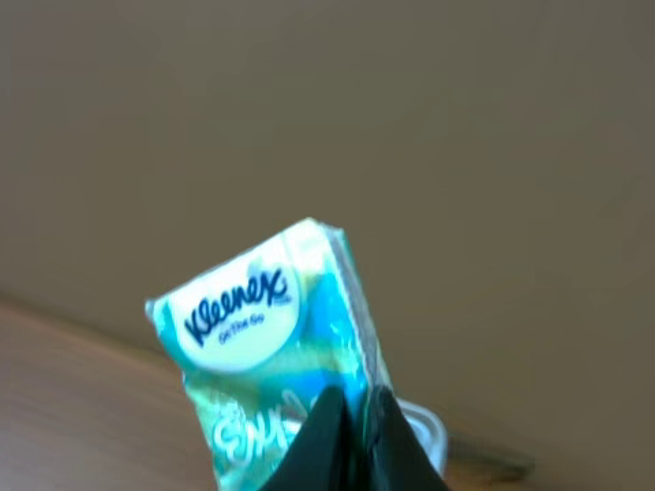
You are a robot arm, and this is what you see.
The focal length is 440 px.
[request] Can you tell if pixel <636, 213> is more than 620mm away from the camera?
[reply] Nope
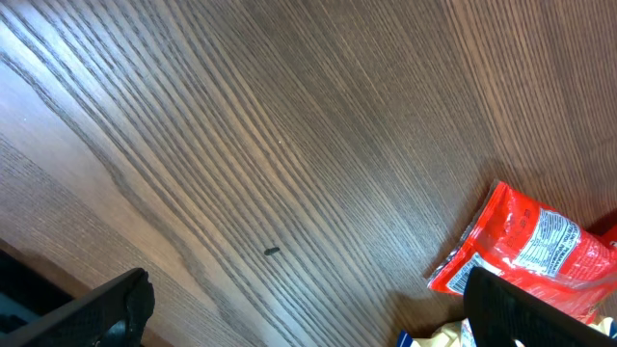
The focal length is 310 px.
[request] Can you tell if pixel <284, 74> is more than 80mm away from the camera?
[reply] Yep
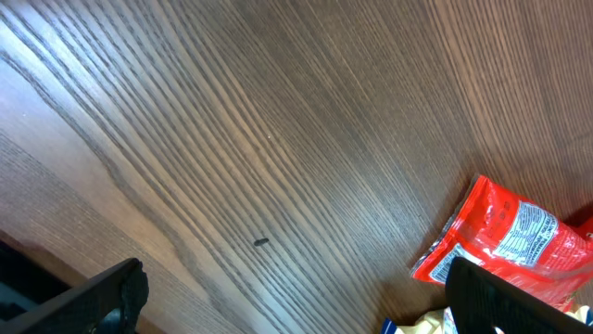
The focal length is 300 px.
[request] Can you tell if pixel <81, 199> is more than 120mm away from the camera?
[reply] Yep
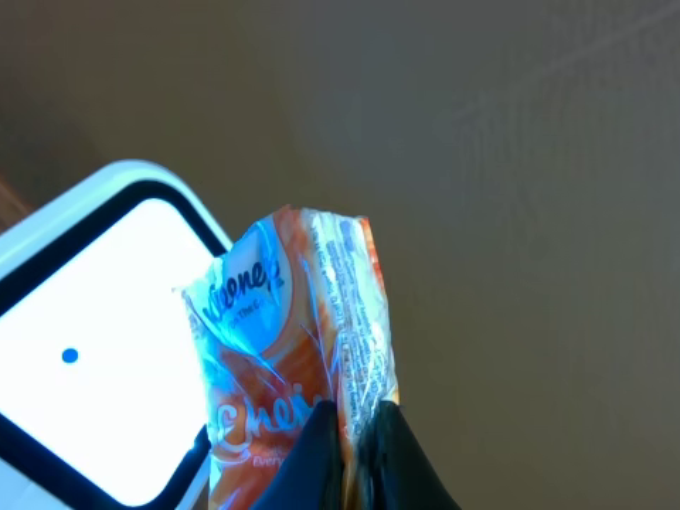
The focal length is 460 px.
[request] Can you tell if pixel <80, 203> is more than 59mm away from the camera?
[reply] Yep
